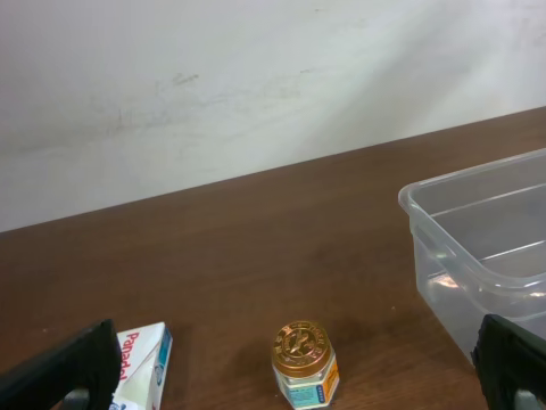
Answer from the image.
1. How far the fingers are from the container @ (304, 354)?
about 6.0 in
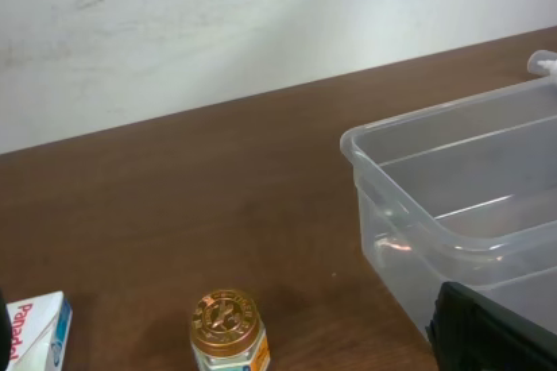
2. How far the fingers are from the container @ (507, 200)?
about 13.6 in
